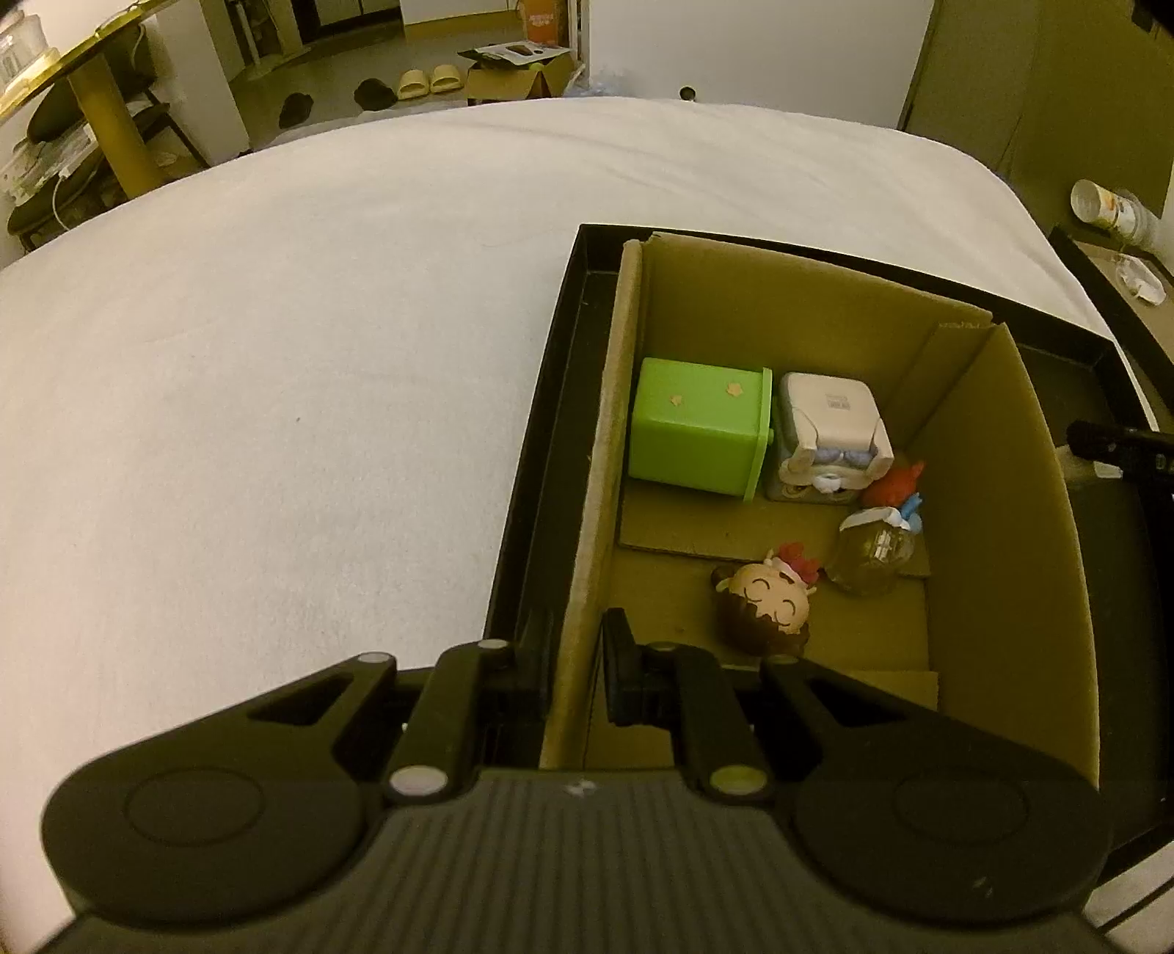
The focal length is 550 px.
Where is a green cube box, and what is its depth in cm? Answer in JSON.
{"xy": [698, 428], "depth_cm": 18.3}
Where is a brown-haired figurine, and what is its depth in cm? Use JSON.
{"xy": [764, 607], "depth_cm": 17.7}
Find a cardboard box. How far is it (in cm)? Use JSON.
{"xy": [536, 81], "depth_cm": 108.8}
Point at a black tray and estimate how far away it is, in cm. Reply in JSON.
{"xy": [556, 461], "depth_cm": 24.9}
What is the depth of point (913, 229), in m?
0.338
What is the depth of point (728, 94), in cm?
117.2
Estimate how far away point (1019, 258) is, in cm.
32.5
